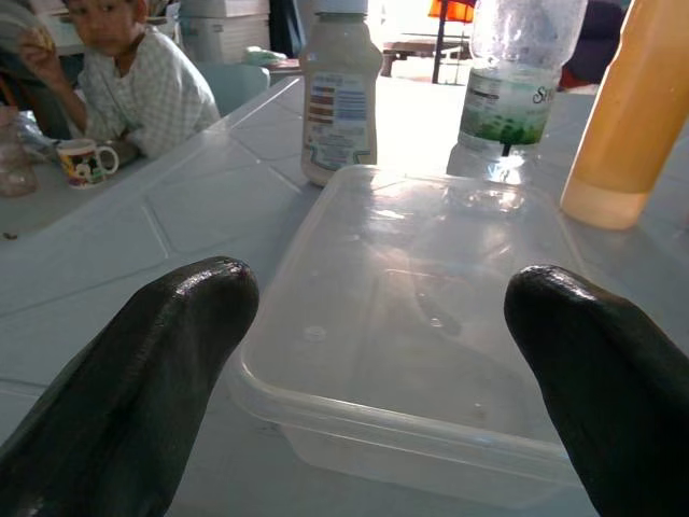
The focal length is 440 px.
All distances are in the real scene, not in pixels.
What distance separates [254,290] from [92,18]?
1125 mm

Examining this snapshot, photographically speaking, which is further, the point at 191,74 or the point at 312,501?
the point at 191,74

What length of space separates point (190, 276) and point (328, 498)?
0.306ft

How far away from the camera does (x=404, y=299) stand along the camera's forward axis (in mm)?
224

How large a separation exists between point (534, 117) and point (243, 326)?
26.4 cm

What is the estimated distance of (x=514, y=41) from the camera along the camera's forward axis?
0.268 m

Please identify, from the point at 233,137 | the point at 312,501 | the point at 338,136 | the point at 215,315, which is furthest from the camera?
the point at 233,137

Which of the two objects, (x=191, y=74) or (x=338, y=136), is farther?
(x=191, y=74)

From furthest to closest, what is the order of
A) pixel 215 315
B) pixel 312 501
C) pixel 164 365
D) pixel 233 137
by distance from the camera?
pixel 233 137
pixel 312 501
pixel 215 315
pixel 164 365

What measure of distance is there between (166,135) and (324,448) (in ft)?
3.653

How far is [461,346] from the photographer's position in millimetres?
198

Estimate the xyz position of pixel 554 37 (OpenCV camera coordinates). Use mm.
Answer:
(126, -135, 266)

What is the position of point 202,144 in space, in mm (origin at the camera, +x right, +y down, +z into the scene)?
(-141, -111, 428)

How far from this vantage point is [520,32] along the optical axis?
26.5cm

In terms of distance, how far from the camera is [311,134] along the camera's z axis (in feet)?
1.064

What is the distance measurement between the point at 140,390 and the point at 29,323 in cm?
18.1

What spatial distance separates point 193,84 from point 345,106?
0.983 m

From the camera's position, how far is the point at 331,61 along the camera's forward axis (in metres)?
0.296

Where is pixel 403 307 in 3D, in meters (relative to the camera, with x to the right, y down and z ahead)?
(0.028, 0.024, 0.219)

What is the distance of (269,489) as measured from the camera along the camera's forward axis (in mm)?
138

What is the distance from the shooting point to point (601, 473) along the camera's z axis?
7.0cm

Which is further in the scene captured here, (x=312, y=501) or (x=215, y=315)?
(x=312, y=501)

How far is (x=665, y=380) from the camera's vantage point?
6.0 centimetres
